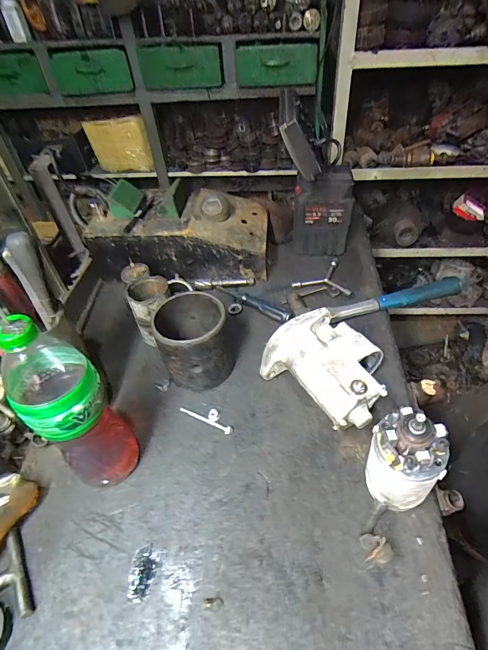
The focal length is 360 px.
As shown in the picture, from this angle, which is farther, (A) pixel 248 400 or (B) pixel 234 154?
(B) pixel 234 154

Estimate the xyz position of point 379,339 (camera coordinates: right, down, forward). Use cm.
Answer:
(23.8, 2.6, 62.1)

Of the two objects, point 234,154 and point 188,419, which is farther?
point 234,154

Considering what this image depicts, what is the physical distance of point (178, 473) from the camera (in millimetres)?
485

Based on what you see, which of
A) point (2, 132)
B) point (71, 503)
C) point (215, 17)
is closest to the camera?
point (71, 503)

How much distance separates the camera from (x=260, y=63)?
119.6 centimetres

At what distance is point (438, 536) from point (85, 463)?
1.387ft

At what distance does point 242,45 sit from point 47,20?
0.67 meters

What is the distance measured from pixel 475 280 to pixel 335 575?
163.3 cm

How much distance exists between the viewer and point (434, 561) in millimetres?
392

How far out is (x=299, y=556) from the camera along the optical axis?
40.9cm

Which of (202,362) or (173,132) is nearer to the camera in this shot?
(202,362)

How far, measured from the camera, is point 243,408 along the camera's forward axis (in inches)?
21.43

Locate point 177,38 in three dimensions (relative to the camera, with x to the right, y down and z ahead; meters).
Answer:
(-0.205, -0.894, 1.174)

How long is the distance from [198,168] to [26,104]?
64.3cm

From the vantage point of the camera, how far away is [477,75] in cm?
129.8

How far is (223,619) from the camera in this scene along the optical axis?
37.2 centimetres

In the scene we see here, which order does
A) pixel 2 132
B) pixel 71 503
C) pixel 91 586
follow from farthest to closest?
pixel 2 132 > pixel 71 503 > pixel 91 586

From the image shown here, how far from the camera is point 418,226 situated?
1397 millimetres

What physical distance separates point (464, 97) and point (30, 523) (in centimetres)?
169.9

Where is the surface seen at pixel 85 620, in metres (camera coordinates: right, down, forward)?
(-0.168, 0.315, 0.383)

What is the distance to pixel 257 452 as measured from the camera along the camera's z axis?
49.5 centimetres

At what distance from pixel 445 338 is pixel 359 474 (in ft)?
4.61
